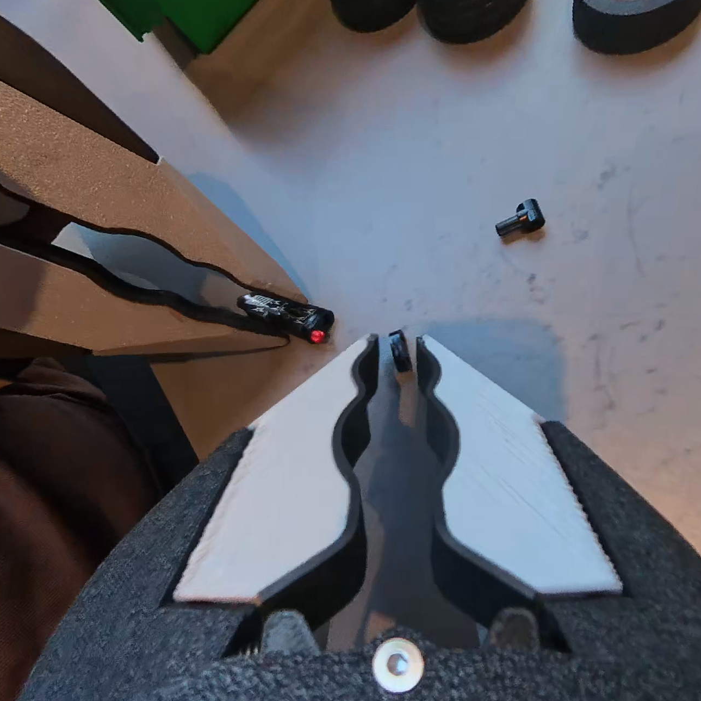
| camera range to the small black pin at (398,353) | 6.0in |
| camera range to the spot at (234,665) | 2.0in |
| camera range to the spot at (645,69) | 5.6in |
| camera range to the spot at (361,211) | 7.2in |
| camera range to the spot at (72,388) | 14.0in |
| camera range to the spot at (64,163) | 5.4in |
